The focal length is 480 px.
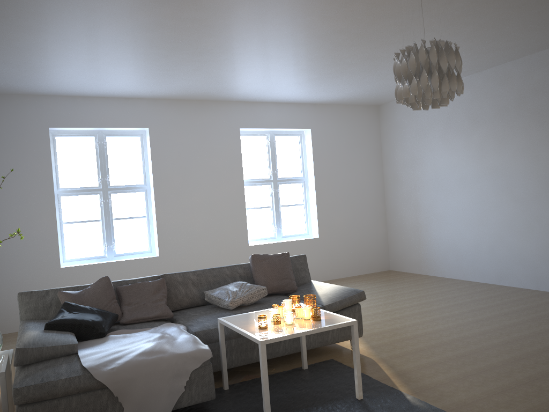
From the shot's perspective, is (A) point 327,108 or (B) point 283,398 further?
(A) point 327,108

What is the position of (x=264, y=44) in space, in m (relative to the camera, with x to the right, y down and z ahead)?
(-0.10, -1.60, 4.51)

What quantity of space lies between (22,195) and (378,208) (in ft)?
17.4

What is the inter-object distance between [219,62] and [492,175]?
3.76 metres

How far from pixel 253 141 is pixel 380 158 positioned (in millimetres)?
2269

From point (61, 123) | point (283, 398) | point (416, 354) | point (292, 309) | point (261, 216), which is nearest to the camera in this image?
point (283, 398)

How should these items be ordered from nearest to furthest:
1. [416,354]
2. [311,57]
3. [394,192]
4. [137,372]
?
1. [137,372]
2. [416,354]
3. [311,57]
4. [394,192]

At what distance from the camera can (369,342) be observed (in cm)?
416

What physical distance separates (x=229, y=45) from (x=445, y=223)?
4183 millimetres

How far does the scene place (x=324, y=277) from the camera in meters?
7.50

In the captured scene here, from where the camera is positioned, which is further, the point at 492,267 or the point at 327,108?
the point at 327,108

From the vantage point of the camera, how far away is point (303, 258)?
4736 millimetres

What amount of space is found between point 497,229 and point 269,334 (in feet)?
14.6

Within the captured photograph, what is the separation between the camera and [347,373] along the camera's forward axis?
3.46 metres

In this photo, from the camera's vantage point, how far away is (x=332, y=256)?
7.58 metres

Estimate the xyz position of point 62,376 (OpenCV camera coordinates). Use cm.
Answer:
(-116, 89, 260)

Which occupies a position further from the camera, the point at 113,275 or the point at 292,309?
the point at 113,275

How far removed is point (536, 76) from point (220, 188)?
4190 millimetres

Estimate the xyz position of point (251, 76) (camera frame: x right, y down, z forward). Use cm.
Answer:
(-27, -161, 562)

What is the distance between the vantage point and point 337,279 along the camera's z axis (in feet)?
24.7

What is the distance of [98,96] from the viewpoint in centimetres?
601

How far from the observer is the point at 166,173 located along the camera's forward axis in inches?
252

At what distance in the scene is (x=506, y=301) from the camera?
528 cm
